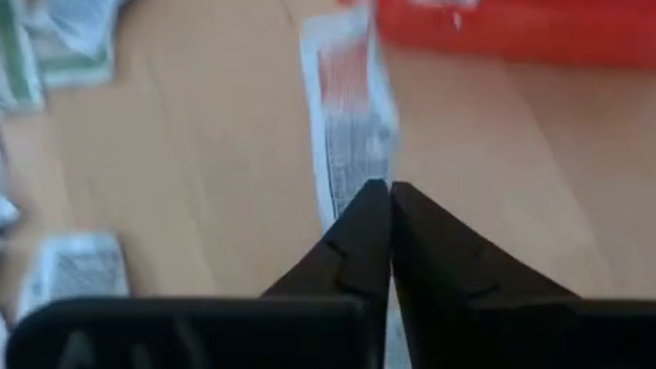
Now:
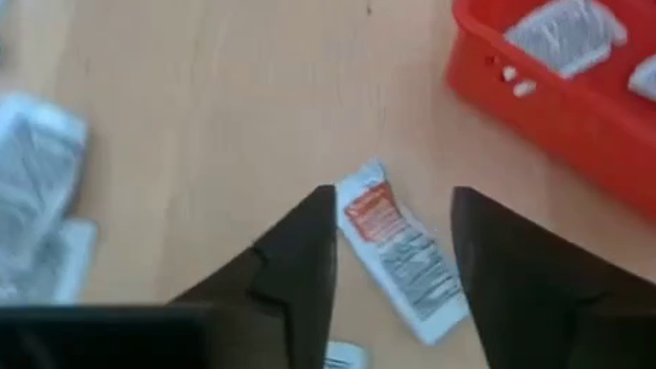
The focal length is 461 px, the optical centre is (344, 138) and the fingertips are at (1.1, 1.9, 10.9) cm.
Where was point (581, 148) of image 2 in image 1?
[523, 44]
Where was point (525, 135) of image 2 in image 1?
[475, 54]
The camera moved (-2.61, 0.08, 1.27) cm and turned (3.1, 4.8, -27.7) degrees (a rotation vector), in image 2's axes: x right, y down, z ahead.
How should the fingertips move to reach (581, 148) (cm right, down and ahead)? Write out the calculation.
In image 1: (523, 44)
Lens distortion: small
Corrected for the turn = (523, 44) rotated by (-3.1, -4.8, 27.7) degrees = (497, 153)
Disparity in x = 497 - 581 = -84 px
Pixels from centre = 497 - 344 = 153 px
Depth = (focal length * move right - pixels from centre * move ahead) / disparity = (461 * (-2.61) - 153 * 1.27) / (-84) = (-1203.21 - 194.31) / (-84) = -1397.52 / (-84) = 16.6 cm
Right of the camera = (x - centre x) * depth / focal length = (581 - 344) * 16.6 / 461 = 8.5 cm
Down from the camera = (y - centre y) * depth / focal length = (148 - 138) * 16.6 / 461 = 0.4 cm
From the fingertips = (right, down, depth) - fingertips = (8.5, 0.4, 16.6) - (1.1, 1.9, 10.9) = (7.4, -1.5, 5.7) cm
Between the fingers? no
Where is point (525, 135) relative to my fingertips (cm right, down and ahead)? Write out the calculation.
In image 1: (475, 54)
Lens distortion: small
Corrected for the turn = (475, 54) rotated by (-3.1, -4.8, 27.7) degrees = (452, 140)
Disparity in x = 452 - 525 = -73 px
Pixels from centre = 452 - 344 = 108 px
Depth = (focal length * move right - pixels from centre * move ahead) / disparity = (461 * (-2.61) - 108 * 1.27) / (-73) = (-1203.21 - 137.16) / (-73) = -1340.37 / (-73) = 18.4 cm
Right of the camera = (x - centre x) * depth / focal length = (525 - 344) * 18.4 / 461 = 7.2 cm
Down from the camera = (y - centre y) * depth / focal length = (135 - 138) * 18.4 / 461 = -0.1 cm
From the fingertips = (right, down, depth) - fingertips = (7.2, -0.1, 18.4) - (1.1, 1.9, 10.9) = (6.1, -2.0, 7.5) cm
Between the fingers? no
